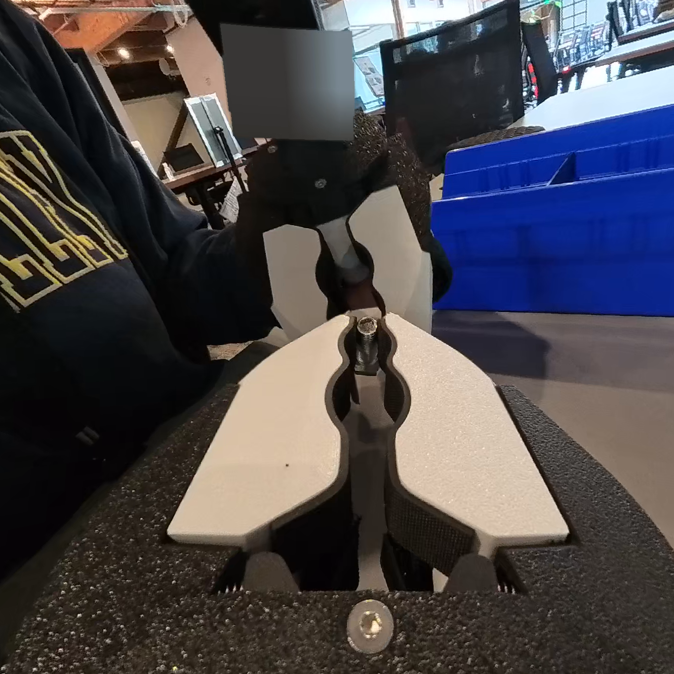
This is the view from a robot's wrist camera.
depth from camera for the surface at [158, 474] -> It's 7.5 cm away.
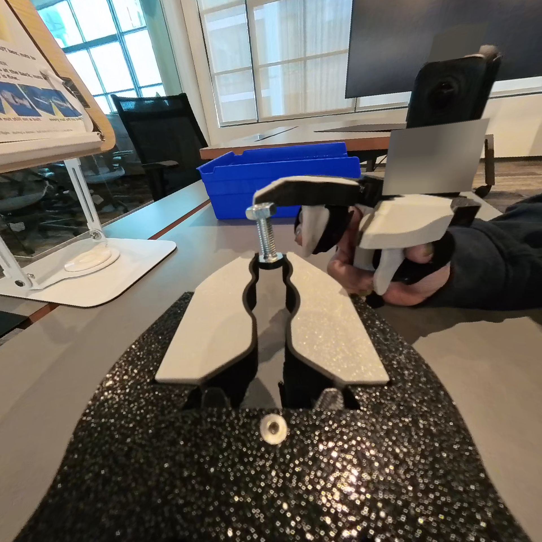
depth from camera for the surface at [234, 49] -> It's 335.6 cm away.
